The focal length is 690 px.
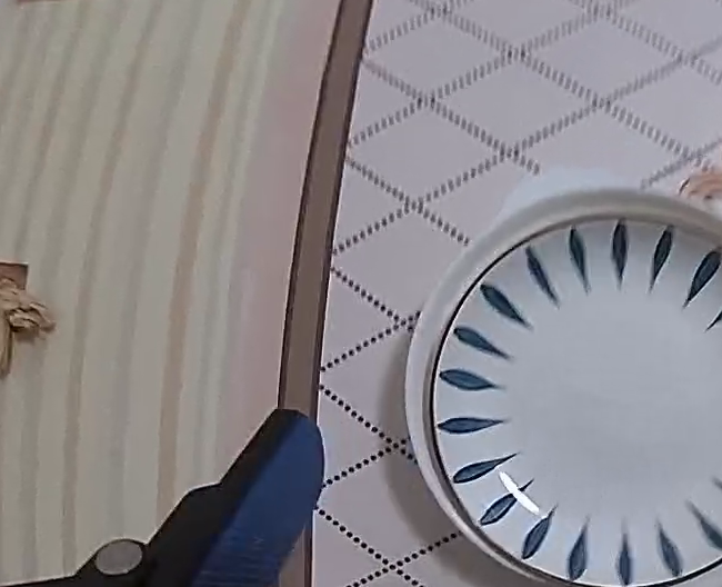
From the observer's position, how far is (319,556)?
361mm

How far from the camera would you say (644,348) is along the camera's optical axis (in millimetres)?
311

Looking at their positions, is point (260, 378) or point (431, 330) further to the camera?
point (260, 378)

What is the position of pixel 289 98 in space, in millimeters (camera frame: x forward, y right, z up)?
(427, -50, 122)

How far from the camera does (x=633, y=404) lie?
1.015 feet

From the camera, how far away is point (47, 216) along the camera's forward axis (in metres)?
0.468

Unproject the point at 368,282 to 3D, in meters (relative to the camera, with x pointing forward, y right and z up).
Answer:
(0.384, 0.004, 0.006)

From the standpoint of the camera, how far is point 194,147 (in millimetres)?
440

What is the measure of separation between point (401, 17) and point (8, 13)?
380mm

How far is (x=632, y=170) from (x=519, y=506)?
0.193 metres

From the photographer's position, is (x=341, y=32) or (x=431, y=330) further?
(x=341, y=32)

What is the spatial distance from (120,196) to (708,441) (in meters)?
0.391

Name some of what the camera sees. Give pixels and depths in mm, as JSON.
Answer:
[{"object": "plain white plate", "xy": [558, 206], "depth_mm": 315}, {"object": "striped cabinet", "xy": [123, 191], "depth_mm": 450}]

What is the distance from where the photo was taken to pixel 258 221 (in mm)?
413

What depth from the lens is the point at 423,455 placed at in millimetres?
313

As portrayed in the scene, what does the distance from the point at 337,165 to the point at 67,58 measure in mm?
271

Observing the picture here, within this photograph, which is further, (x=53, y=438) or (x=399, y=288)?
(x=53, y=438)

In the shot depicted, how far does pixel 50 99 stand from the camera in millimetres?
492
